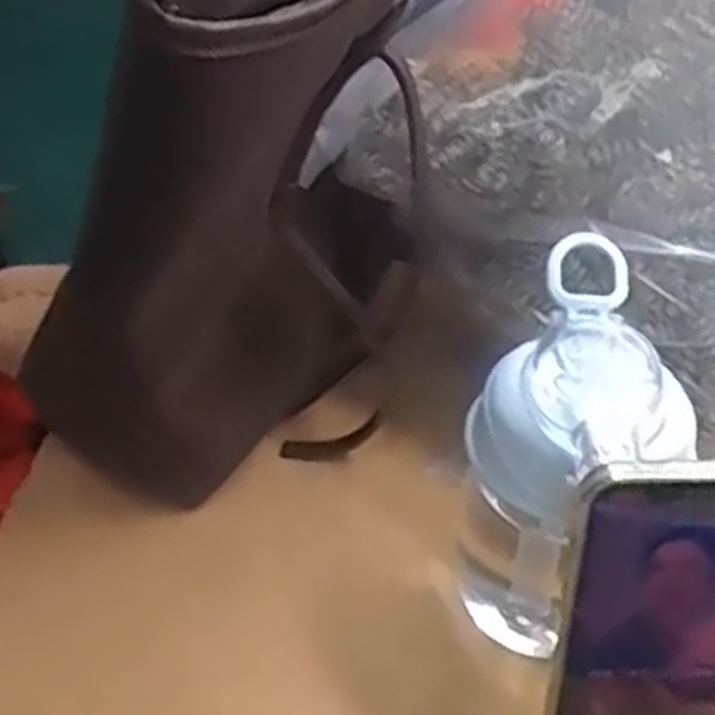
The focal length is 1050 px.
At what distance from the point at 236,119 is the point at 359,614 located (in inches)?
8.90

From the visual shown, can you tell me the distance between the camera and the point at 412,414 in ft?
1.734

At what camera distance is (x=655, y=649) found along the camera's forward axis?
38.6 cm

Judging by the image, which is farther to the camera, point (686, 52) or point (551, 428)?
point (686, 52)

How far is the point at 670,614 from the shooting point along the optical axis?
1.237 feet

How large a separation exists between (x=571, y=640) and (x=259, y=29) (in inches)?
9.31

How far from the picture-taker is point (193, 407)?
459mm

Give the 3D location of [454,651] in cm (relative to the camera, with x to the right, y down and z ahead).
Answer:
(4.1, 12.5, 45.7)

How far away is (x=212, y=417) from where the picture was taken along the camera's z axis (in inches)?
18.59

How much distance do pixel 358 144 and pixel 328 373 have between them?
0.115 metres

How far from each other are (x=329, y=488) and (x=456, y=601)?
8.5 centimetres

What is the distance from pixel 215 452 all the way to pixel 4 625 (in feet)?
0.398

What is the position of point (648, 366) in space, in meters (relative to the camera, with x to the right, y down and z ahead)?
(0.104, 0.003, 0.385)

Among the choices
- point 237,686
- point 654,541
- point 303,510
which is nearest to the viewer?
point 654,541

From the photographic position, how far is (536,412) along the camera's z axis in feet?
1.254

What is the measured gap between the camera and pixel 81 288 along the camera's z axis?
0.414 meters

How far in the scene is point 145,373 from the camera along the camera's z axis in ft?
1.403

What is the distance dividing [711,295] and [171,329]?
0.237 meters

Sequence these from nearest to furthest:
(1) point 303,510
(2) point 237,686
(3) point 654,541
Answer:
(3) point 654,541
(2) point 237,686
(1) point 303,510

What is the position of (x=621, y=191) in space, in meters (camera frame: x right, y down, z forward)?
(0.113, -0.072, 0.460)

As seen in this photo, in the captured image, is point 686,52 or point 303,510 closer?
point 686,52

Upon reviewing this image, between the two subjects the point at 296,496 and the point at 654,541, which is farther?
the point at 296,496

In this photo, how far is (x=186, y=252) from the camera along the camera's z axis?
1.271 feet
